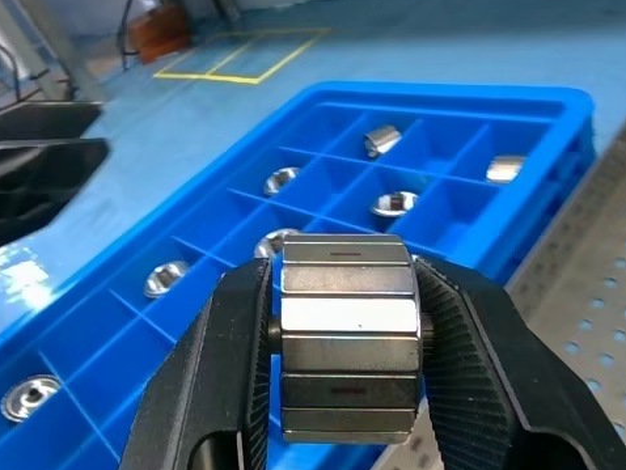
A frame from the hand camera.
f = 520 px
Could you work out the distance between pixel (538, 186) and pixel (164, 132)?
A. 48.8 centimeters
B. 91.9 centimeters
A
How far back from the lens is pixel (538, 186)?
A. 52.6 centimeters
B. 25.3 centimeters
C. 12.2 centimeters
D. 109.1 centimeters
B
Please tell me whether pixel (164, 132) or pixel (187, 66) is farther from the camera.
A. pixel (164, 132)
B. pixel (187, 66)
B
Say how far pixel (605, 208) is from pixel (407, 433).
A. 36.1 centimeters
B. 24.9 centimeters
C. 17.2 centimeters
B
